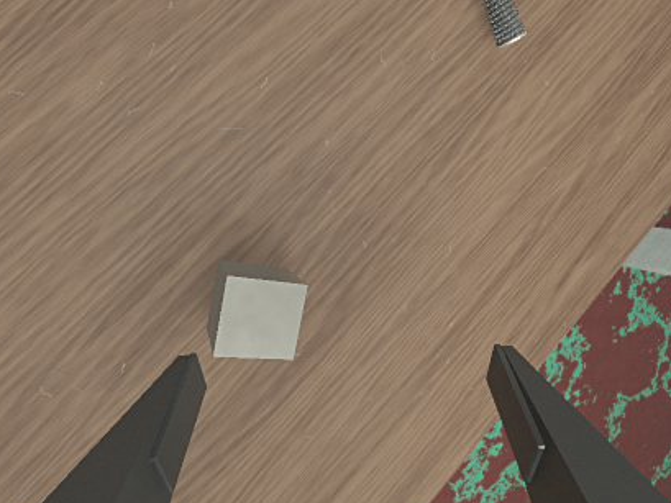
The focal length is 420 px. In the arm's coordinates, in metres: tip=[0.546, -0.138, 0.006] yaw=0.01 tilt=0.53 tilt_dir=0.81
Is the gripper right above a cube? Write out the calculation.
Cube: pixel (255, 312)
Going straight down, the gripper lands at: (282, 296)
Error right in the image ~ -0.020 m
Error up in the image ~ 0.005 m, after correcting for the viewing angle (in raw pixels, the point is below the landing spot)
Image right, in the arm's axes = (cos(yaw), sin(yaw)) = (cos(0.01), sin(0.01)) = (1.000, 0.010)
Image up, in the arm's axes = (-sin(yaw), cos(yaw)) = (-0.010, 1.000)
Move = error right * image right + error up * image up = -0.020 * (1.000, 0.010) + 0.005 * (-0.010, 1.000) = (-0.020, 0.005) m
Target = tip + move = (0.546, -0.138) + (-0.020, 0.005) = (0.526, -0.133) m
Length of the move = sqrt((-0.020)**2 + 0.005**2) = 0.021 m
Lined up (within 0.02 m)? 0.021 >= 0.02, so no
